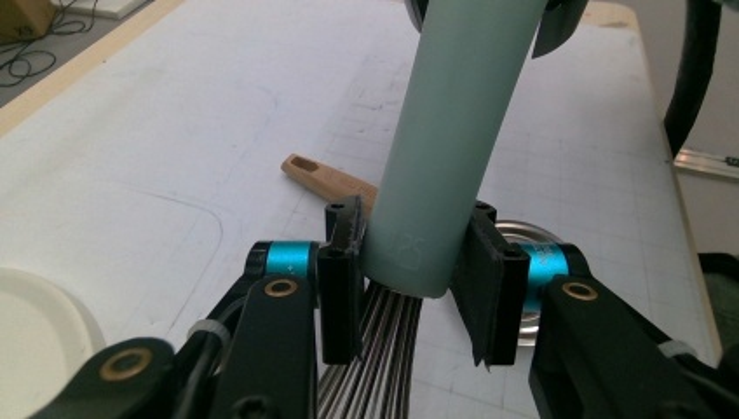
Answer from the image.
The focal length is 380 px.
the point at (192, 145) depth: 29.2 centimeters.
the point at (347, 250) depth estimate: 7.9 centimeters.
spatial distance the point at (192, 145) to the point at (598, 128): 31.6 centimeters.
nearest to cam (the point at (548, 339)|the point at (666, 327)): The point at (548, 339).
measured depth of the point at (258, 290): 6.8 centimeters.
